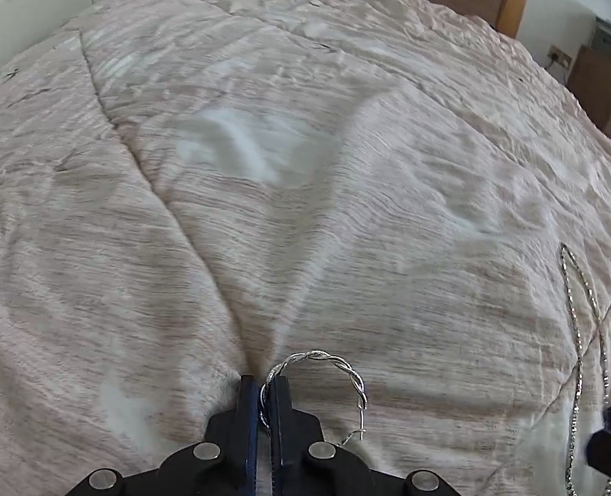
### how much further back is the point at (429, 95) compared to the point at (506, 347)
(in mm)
Approximately 182 mm.

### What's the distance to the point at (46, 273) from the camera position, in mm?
Approximately 116 mm.

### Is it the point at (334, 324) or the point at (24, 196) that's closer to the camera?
The point at (334, 324).

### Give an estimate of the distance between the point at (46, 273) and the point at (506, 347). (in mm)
Approximately 213 mm.

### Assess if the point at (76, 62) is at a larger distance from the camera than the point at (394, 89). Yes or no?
Yes.

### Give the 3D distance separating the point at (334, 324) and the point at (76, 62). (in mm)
Approximately 489 mm.

